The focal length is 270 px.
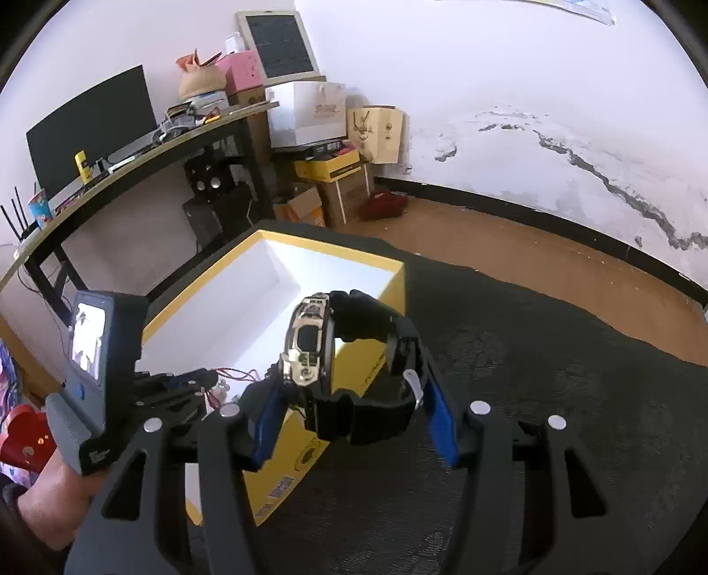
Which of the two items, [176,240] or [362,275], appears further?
[176,240]

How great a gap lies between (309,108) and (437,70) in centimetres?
69.5

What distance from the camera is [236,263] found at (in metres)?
0.37

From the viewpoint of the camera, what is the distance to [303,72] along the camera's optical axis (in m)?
1.28

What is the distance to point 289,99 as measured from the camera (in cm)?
101.1

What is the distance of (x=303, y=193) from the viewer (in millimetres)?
1206

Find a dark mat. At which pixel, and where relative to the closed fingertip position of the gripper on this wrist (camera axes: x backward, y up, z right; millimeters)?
[553, 398], offset (-108, -91, 231)

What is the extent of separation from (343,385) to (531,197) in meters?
1.44

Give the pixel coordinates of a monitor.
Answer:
(89, 128)

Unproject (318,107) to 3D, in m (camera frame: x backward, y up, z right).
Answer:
(-1.128, 0.918, -0.188)

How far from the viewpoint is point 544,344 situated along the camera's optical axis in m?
0.29

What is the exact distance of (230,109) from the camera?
811mm

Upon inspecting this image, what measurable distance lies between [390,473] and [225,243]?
1.13 metres

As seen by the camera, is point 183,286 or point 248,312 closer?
point 248,312

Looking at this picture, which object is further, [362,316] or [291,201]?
[291,201]

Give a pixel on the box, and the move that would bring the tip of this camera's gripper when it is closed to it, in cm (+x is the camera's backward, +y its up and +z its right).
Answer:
(336, 261), offset (-20.4, 7.2, -2.4)

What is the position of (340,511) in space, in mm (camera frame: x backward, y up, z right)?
(-197, -213, -15)

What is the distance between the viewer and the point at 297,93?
1.00m

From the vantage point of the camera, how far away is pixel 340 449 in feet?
0.82

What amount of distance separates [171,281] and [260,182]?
30.90 inches
